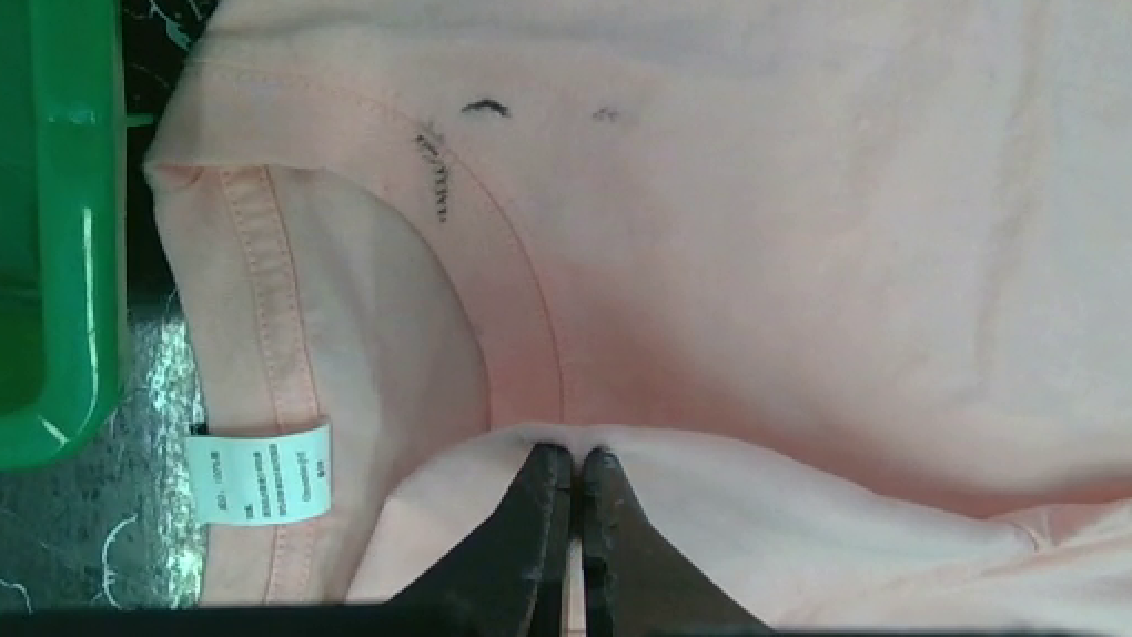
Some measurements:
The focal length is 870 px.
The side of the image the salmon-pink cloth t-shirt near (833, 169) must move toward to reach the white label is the left.
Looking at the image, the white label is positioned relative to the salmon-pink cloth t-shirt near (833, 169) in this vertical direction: down.
